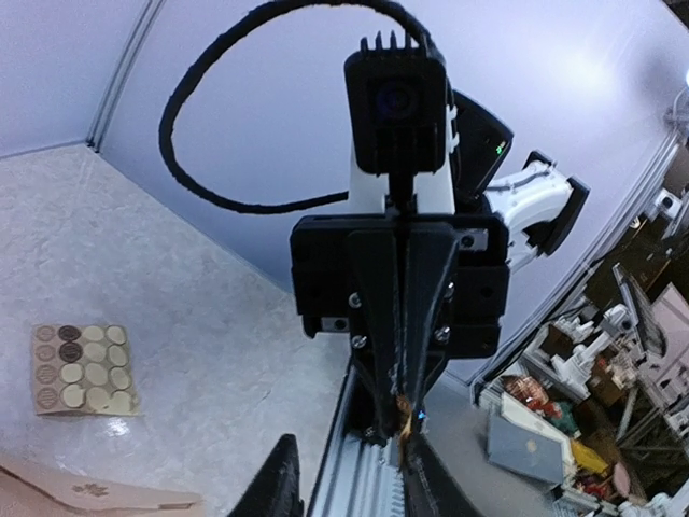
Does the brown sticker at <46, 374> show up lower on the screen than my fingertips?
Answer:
no
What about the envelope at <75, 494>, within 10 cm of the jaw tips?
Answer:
no
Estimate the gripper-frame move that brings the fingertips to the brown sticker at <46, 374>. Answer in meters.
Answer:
left 0.298 m, down 0.141 m, forward 0.145 m
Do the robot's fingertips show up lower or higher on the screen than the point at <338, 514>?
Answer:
higher
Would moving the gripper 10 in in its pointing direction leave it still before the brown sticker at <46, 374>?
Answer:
no
